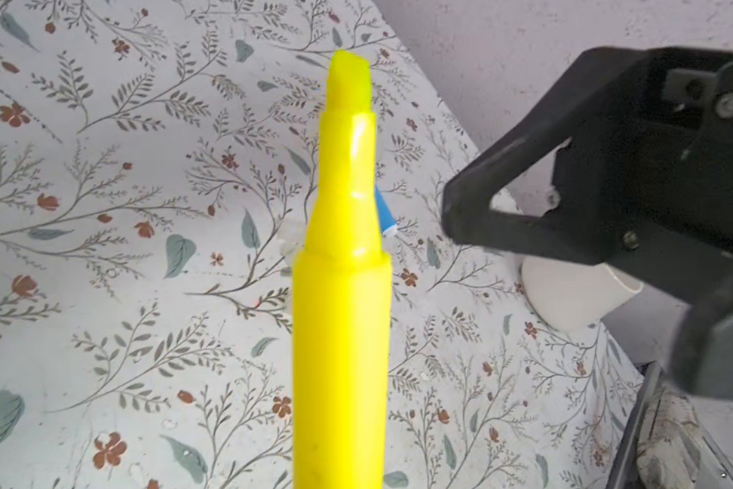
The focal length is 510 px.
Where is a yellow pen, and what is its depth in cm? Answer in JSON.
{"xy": [345, 266], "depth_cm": 6.8}
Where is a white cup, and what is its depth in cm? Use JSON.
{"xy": [561, 304], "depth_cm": 51.2}
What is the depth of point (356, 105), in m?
0.07
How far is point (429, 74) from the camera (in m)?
0.72
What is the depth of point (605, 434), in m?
0.50
